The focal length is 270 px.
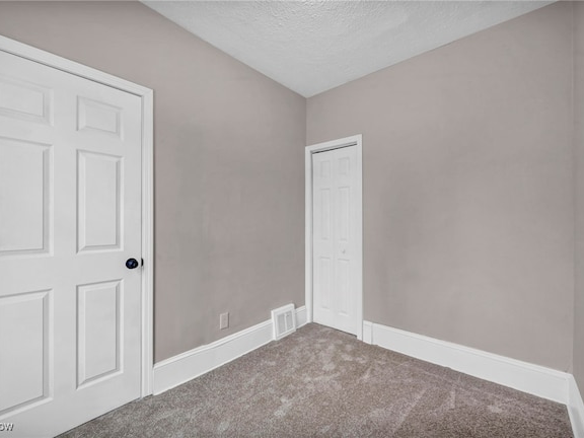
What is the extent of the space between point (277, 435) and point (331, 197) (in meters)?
2.20

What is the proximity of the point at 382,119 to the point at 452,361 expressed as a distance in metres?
2.19

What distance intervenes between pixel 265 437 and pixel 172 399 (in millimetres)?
704

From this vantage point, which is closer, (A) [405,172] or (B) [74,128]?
(B) [74,128]

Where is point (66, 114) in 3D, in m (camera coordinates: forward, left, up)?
(1.47, 1.27, 0.59)

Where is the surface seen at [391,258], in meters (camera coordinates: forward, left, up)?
(2.58, -0.93, -0.36)

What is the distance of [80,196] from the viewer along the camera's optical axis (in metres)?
1.53

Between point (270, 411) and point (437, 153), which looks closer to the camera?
point (270, 411)

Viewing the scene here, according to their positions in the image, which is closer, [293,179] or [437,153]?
[437,153]

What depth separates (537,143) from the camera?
1944 millimetres

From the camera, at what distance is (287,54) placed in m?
2.39

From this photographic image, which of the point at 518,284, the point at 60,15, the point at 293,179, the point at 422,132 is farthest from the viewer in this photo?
the point at 293,179

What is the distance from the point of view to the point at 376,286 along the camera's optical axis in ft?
8.74

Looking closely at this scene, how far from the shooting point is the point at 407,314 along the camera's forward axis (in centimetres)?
249

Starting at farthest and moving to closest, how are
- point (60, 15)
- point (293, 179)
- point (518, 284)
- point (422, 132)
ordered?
point (293, 179) > point (422, 132) > point (518, 284) > point (60, 15)

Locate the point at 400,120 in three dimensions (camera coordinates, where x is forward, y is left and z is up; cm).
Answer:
(255, -100, 91)

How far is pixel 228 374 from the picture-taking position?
2.09 metres

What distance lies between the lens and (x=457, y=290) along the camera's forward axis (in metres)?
2.25

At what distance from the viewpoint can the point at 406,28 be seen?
2107mm

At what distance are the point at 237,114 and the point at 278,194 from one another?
874 mm

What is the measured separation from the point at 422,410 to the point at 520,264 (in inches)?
48.2

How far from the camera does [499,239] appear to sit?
2.08m

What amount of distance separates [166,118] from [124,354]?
5.35ft
